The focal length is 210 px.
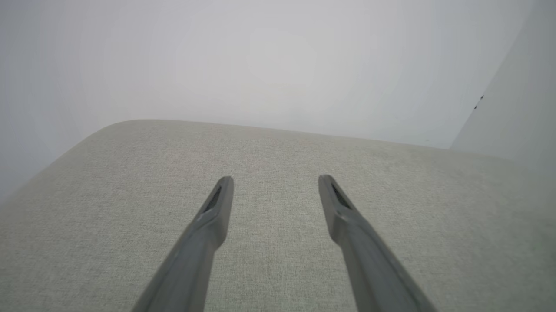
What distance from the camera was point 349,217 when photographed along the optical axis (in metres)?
0.08

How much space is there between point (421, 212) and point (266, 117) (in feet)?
1.53

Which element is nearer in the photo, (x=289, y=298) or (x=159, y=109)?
(x=289, y=298)

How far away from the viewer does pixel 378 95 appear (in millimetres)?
647

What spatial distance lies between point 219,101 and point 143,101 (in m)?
0.21

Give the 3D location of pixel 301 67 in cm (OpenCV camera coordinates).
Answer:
(6.8, -22.3, 58.8)

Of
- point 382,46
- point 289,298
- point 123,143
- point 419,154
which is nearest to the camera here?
point 289,298

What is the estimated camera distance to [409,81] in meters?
0.63

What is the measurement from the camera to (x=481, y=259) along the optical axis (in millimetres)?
248

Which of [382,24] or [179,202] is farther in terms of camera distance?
[382,24]

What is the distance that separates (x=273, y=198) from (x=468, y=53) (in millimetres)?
725

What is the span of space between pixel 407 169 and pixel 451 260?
18.1 cm

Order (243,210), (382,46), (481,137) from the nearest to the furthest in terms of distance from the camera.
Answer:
(243,210), (382,46), (481,137)

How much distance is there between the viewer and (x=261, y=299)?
19.0cm

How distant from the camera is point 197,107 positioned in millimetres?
624

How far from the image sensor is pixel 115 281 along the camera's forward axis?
0.19 m

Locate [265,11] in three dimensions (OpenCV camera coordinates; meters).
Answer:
(-0.027, -0.329, 0.509)

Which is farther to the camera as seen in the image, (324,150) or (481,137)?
(481,137)

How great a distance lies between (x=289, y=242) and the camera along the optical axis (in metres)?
0.24

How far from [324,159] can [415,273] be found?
0.21 metres

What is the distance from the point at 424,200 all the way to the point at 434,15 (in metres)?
0.51

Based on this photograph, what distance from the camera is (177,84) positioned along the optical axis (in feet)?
1.93

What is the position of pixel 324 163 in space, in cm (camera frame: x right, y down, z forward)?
(8.2, 2.4, 37.4)
